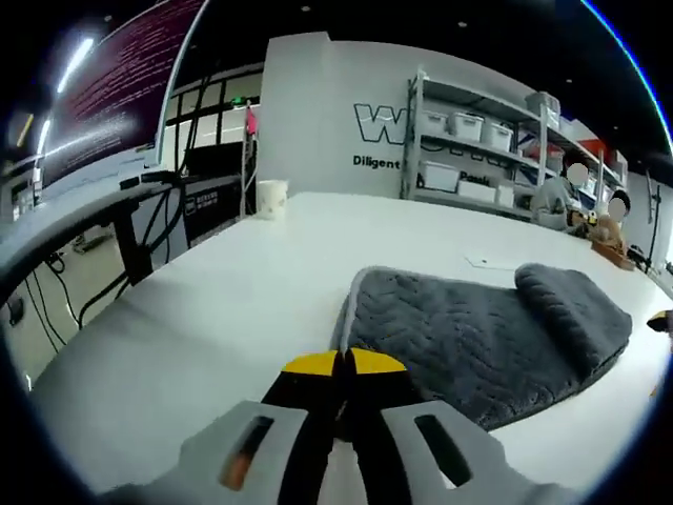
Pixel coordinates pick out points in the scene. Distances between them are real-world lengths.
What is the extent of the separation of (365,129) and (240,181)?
5.128ft

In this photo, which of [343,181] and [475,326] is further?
[343,181]

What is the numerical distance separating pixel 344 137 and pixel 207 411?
2.597m

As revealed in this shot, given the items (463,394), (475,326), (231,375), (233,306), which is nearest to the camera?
(463,394)

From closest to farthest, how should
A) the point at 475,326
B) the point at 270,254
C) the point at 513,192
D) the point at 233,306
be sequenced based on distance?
the point at 475,326
the point at 233,306
the point at 270,254
the point at 513,192

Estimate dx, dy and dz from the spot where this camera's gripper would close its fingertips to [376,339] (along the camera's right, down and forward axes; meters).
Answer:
(0.027, 0.010, 0.021)

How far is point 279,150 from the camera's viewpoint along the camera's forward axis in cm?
229.9

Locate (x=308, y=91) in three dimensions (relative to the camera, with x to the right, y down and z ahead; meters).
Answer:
(-0.370, -1.841, 2.052)

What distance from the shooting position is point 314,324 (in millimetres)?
184

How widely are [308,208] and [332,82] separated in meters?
2.303

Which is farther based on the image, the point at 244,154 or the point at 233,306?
the point at 244,154

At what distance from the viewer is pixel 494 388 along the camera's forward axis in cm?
10.1

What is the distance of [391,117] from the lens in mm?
2157

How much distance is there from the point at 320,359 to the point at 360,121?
102.84 inches

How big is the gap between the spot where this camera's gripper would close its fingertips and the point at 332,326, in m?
0.060

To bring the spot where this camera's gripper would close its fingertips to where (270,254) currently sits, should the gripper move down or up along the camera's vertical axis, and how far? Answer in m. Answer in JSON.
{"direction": "up", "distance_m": 0.048}

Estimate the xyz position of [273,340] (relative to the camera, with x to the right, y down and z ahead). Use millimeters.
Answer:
(-53, 70, 162)

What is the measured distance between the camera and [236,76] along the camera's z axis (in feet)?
7.890

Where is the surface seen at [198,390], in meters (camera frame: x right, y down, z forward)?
(-0.095, 0.092, 0.104)

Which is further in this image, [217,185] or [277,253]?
[217,185]

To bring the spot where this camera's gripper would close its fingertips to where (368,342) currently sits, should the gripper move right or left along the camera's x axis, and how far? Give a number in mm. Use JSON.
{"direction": "right", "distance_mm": 21}

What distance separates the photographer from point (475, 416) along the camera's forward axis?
0.086m

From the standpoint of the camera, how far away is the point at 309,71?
1946 mm

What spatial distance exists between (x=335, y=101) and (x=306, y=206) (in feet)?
7.100

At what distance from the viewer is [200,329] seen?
15.8 centimetres

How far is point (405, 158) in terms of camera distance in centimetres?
229.1

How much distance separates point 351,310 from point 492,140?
7.496 ft
